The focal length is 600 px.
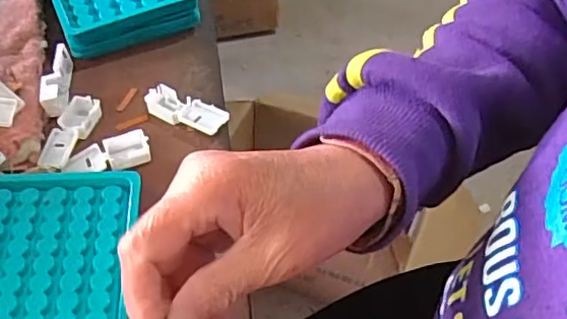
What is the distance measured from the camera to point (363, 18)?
1.719 meters

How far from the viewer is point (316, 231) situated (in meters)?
0.239

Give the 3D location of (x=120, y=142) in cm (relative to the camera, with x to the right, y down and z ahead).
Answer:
(-10.2, -1.0, 36.0)

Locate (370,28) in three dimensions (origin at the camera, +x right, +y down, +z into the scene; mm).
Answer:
(222, -344, 1689)

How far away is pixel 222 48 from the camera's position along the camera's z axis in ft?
5.161

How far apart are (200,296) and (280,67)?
137.6 cm

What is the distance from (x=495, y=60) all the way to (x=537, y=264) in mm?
107

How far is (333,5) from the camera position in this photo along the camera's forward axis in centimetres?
174.4

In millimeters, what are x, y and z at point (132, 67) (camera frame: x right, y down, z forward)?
(-110, -64, 424)

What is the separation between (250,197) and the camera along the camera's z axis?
0.230 metres

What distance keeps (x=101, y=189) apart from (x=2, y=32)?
17.0 centimetres

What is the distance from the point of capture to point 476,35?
0.324 m

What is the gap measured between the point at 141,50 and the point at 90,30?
41 millimetres

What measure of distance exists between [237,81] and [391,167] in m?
1.322

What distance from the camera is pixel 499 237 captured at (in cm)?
27.2

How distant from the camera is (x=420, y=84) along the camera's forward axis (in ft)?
0.934

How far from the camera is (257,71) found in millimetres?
1569

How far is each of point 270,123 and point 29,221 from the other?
0.893 meters
